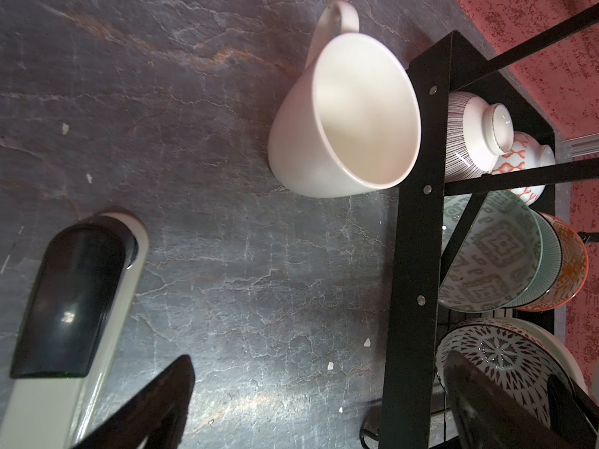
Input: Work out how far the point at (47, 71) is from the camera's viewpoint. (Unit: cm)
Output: 16.0 cm
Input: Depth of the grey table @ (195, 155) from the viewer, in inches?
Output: 7.7 in
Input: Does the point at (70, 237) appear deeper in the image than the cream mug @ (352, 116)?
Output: no
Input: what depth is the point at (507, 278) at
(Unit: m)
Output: 0.228 m
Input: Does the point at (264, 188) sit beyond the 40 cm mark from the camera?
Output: no
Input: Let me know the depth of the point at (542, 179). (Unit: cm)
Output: 15.7 cm
